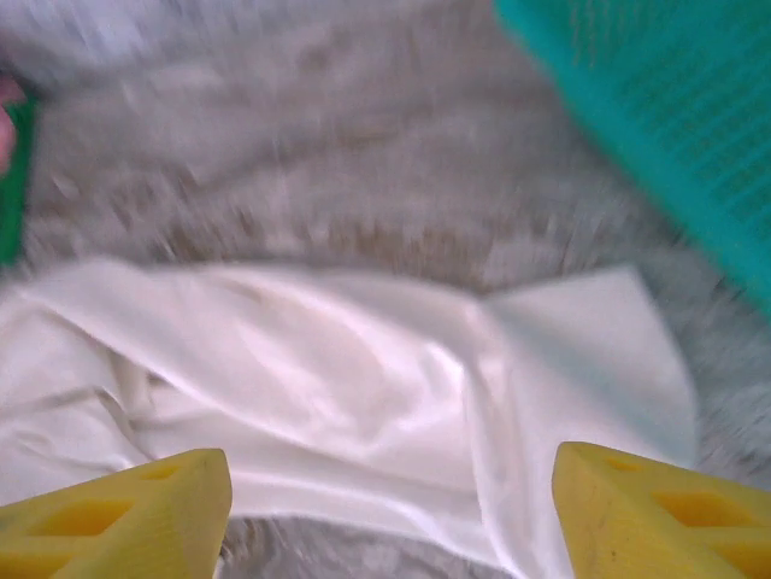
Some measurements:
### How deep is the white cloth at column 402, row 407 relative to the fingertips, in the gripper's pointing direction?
165 millimeters

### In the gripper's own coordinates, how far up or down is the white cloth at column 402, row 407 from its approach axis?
119 millimeters down

